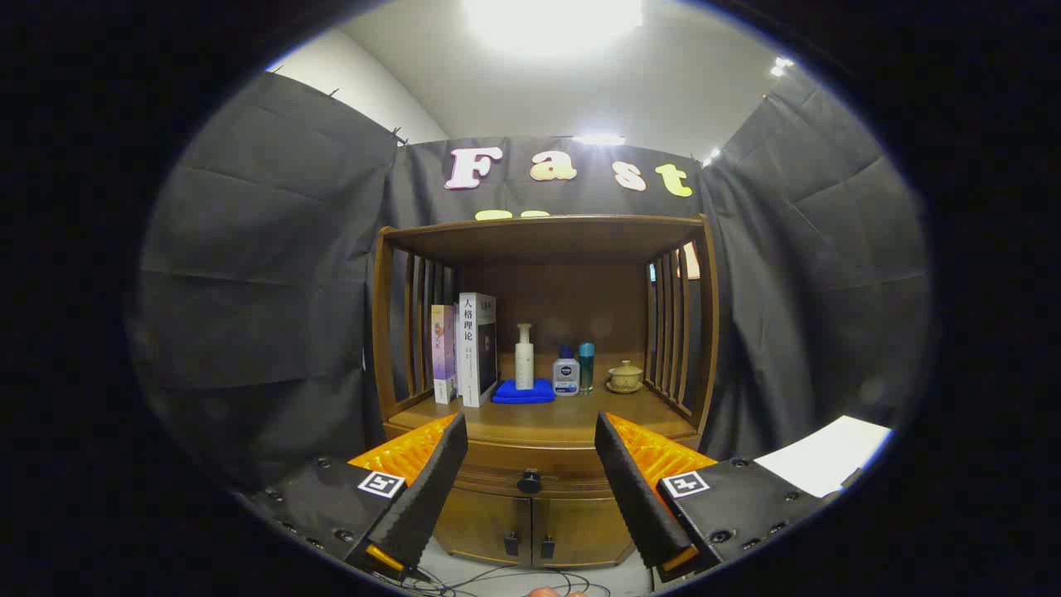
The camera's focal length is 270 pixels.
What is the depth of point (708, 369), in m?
0.346
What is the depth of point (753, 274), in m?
0.940
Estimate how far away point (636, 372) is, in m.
0.584
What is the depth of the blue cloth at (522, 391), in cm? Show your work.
Real size ≈ 12.4 cm
Opposite edges: (495, 393), (552, 389)
Size in pixels = √((552 − 495)² + (393 − 389)²) = 57 px
Depth = focal length × real size ÷ size in pixels = 270 × 12.4 ÷ 57 = 58.7 cm
